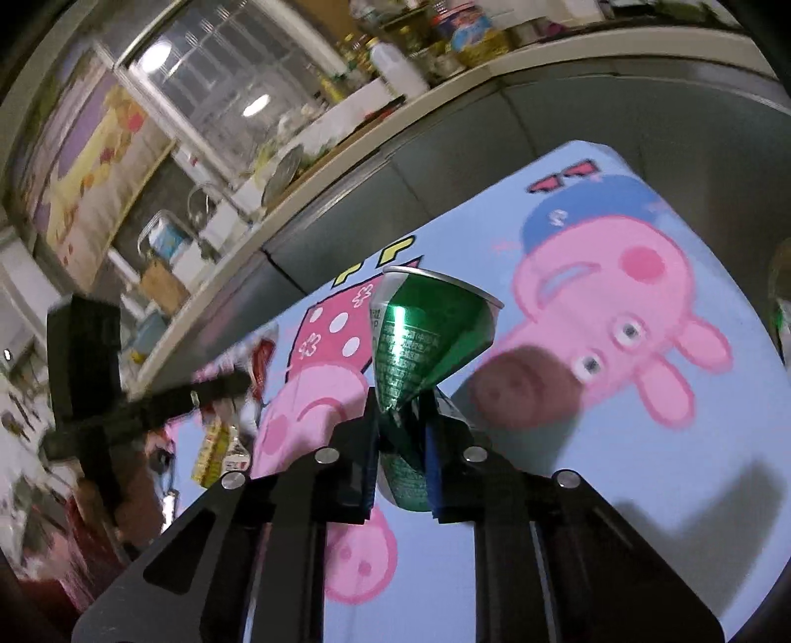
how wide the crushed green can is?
37 mm.
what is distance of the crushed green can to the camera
99 mm.
